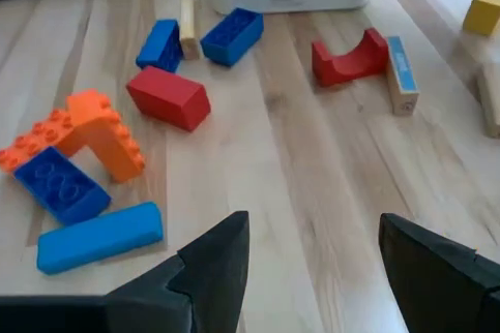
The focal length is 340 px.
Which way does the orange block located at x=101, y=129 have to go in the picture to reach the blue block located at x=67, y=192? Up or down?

down

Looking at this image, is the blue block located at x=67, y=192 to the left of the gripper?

yes

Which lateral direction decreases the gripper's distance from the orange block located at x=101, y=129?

left

